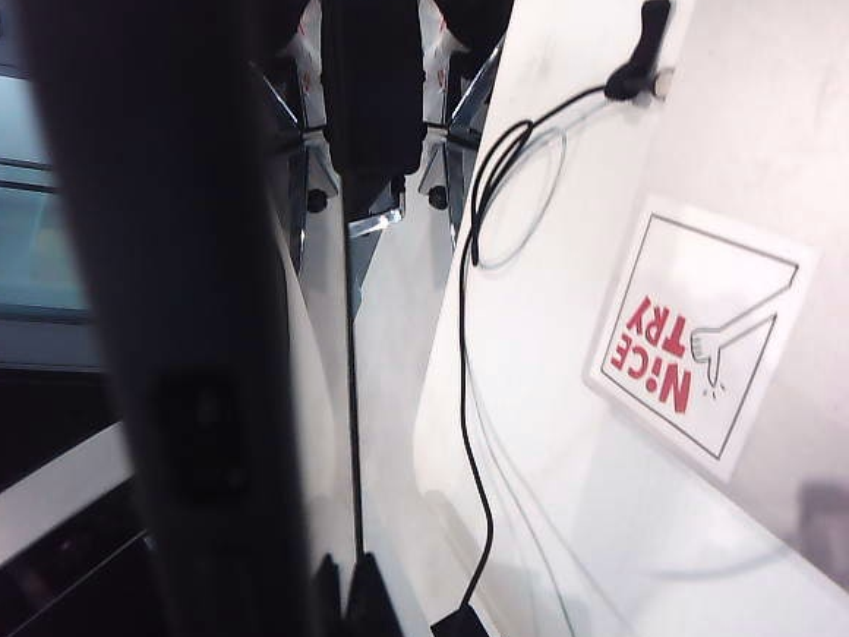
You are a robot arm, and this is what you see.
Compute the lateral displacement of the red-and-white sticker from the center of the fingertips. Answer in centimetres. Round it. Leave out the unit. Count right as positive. 13
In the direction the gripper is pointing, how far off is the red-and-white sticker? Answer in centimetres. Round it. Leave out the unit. 17
